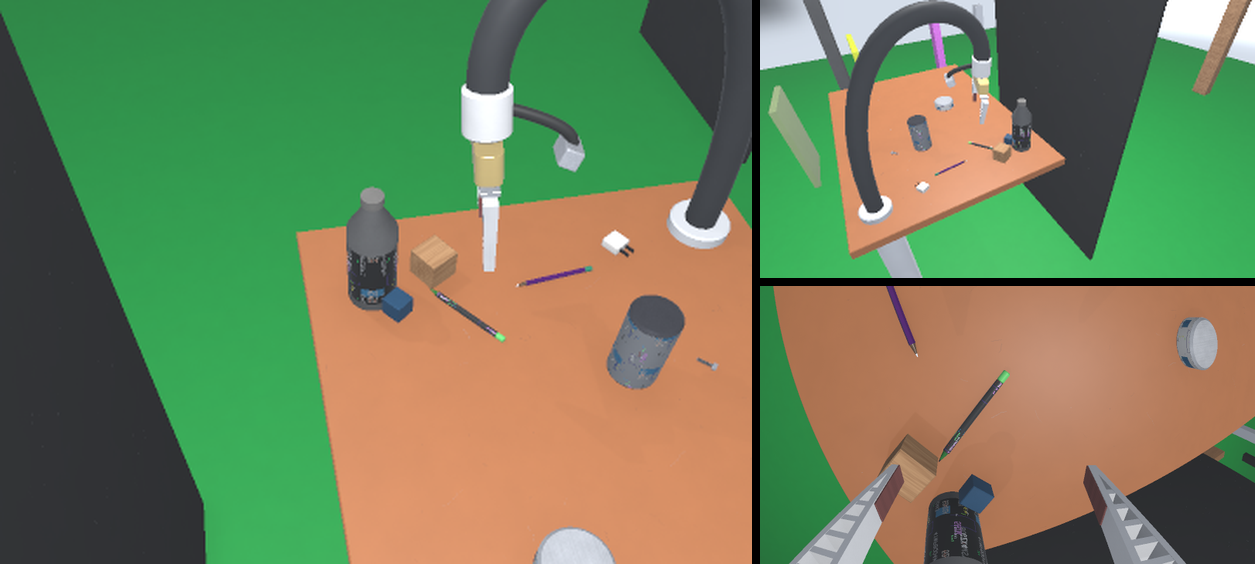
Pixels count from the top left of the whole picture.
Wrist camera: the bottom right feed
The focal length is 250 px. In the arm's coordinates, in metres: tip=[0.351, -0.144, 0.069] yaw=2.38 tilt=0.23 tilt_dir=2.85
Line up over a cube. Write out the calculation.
Cube: pixel (912, 466)
Going straight down, the gripper lands at: (972, 408)
Error right in the picture ≈ -0.068 m
Error up in the picture ≈ -0.044 m
Picture right, in the arm's axes = (cos(yaw), sin(yaw)) = (cos(2.38), sin(2.38)) = (-0.724, 0.690)
Picture up, in the arm's axes = (-sin(yaw), cos(yaw)) = (-0.690, -0.724)
Move = error right × picture right + error up × picture up = -0.068 × (-0.724, 0.690) + (-0.044) × (-0.690, -0.724) = (0.080, -0.015) m
Goal = tip + move = (0.351, -0.144) + (0.080, -0.015) = (0.431, -0.159) m
Distance to move = √(0.080² + (-0.015)²) = 0.081 m
Already lined up (within 0.02 m)? 0.081 ≥ 0.02, so no
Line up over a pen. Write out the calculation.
Pen: pixel (974, 413)
Going straight down, the gripper lands at: (972, 408)
Error right in the picture ≈ 0.002 m
Error up in the picture ≈ -0.004 m
Picture right, in the arm's axes = (cos(yaw), sin(yaw)) = (cos(2.38), sin(2.38)) = (-0.724, 0.690)
Picture up, in the arm's axes = (-sin(yaw), cos(yaw)) = (-0.690, -0.724)
Move = error right × picture right + error up × picture up = 0.002 × (-0.724, 0.690) + (-0.004) × (-0.690, -0.724) = (0.001, 0.004) m
Goal = tip + move = (0.351, -0.144) + (0.001, 0.004) = (0.352, -0.140) m
Distance to move = √(0.001² + 0.004²) = 0.004 m
Already lined up (within 0.02 m)? 0.004 < 0.02, so yes
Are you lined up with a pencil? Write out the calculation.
Pencil: pixel (901, 317)
Going straight down, the gripper lands at: (972, 408)
Error right in the picture ≈ -0.073 m
Error up in the picture ≈ 0.107 m
Picture right, in the arm's axes = (cos(yaw), sin(yaw)) = (cos(2.38), sin(2.38)) = (-0.724, 0.690)
Picture up, in the arm's axes = (-sin(yaw), cos(yaw)) = (-0.690, -0.724)
Move = error right × picture right + error up × picture up = -0.073 × (-0.724, 0.690) + 0.107 × (-0.690, -0.724) = (-0.021, -0.128) m
Goal = tip + move = (0.351, -0.144) + (-0.021, -0.128) = (0.330, -0.272) m
Distance to move = √((-0.021)² + (-0.128)²) = 0.130 m
Lined up (within 0.02 m)? 0.130 ≥ 0.02, so no
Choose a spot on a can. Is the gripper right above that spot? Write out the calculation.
Can: pixel (1197, 343)
Going straight down, the gripper lands at: (972, 408)
Error right in the picture ≈ 0.324 m
Error up in the picture ≈ 0.098 m
Picture right, in the arm's axes = (cos(yaw), sin(yaw)) = (cos(2.38), sin(2.38)) = (-0.724, 0.690)
Picture up, in the arm's axes = (-sin(yaw), cos(yaw)) = (-0.690, -0.724)
Move = error right × picture right + error up × picture up = 0.324 × (-0.724, 0.690) + 0.098 × (-0.690, -0.724) = (-0.302, 0.153) m
Goal = tip + move = (0.351, -0.144) + (-0.302, 0.153) = (0.049, 0.009) m
Distance to move = √((-0.302)² + 0.153²) = 0.339 m
Lined up (within 0.02 m)? 0.339 ≥ 0.02, so no
